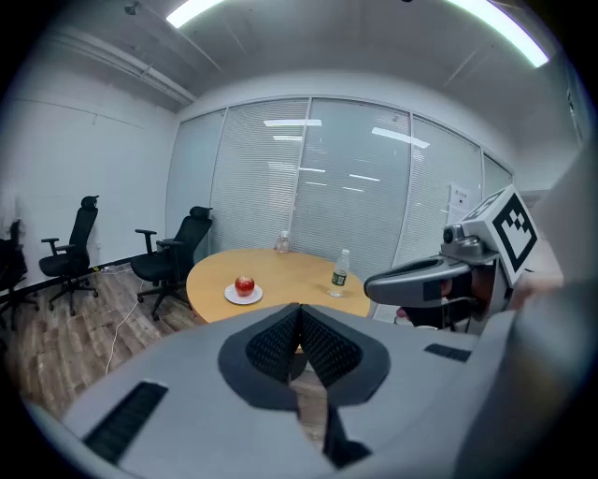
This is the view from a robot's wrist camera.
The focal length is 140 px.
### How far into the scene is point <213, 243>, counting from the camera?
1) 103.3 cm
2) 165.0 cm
2)

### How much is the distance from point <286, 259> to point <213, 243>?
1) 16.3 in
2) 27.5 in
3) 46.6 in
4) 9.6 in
3)

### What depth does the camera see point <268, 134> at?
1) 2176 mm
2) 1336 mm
2)

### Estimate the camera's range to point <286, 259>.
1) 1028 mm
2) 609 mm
1)

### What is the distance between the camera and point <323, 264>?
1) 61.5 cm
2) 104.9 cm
2)

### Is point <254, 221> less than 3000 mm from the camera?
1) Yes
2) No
1)

